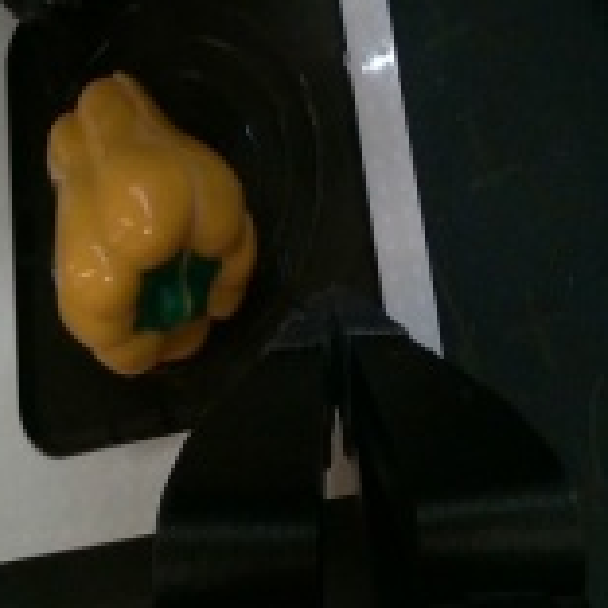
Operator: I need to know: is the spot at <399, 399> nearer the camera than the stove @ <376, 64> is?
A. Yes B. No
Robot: A
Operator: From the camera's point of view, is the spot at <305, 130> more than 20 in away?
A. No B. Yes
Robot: A
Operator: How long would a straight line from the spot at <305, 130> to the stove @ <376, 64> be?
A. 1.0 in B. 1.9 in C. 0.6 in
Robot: A
